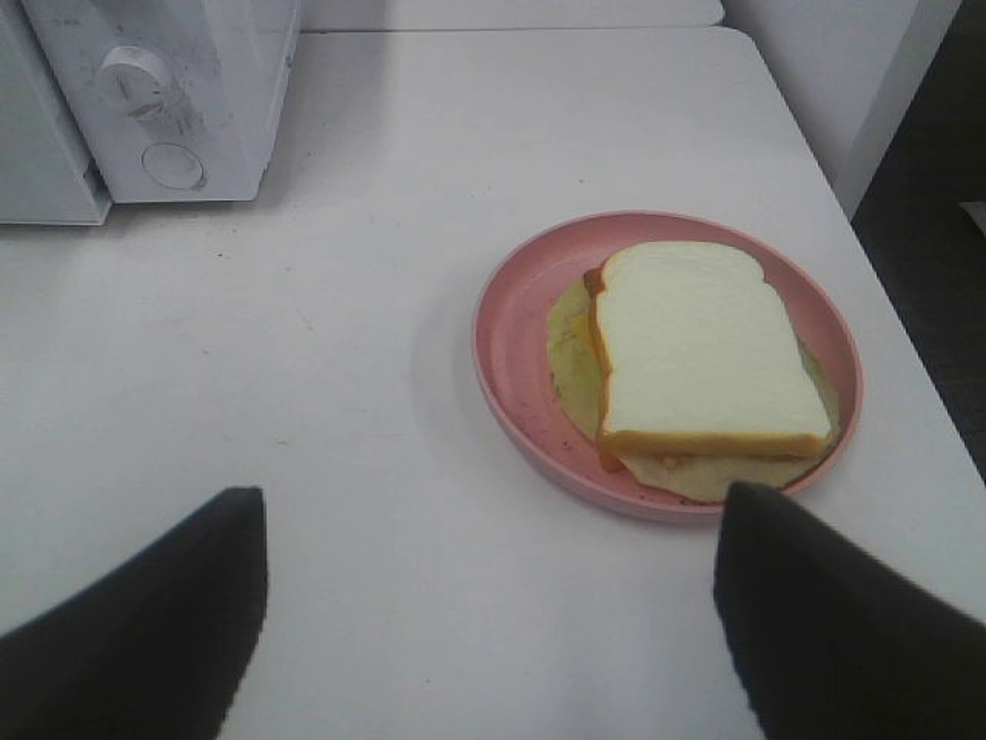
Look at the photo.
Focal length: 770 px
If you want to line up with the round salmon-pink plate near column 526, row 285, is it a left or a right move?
right

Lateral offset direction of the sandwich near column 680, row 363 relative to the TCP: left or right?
right

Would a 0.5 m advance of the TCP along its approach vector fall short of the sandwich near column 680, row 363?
nope

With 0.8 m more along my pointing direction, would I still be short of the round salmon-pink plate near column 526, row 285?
nope

